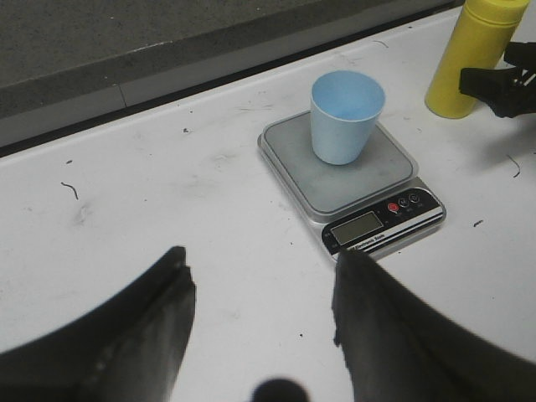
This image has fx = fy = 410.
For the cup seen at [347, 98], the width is 7 centimeters.
